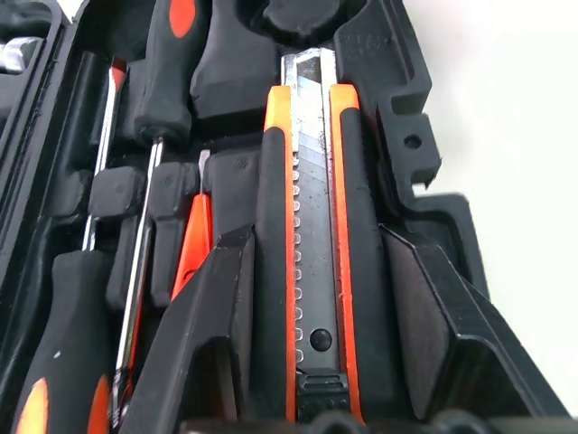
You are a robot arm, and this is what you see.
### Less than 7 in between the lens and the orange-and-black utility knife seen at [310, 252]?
Yes

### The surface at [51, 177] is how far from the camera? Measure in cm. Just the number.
13.1

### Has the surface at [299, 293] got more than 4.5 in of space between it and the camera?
No

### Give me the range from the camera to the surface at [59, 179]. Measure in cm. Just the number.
13.1

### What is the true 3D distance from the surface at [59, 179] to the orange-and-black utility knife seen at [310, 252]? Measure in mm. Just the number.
101

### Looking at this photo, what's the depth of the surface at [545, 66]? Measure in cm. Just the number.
13.5

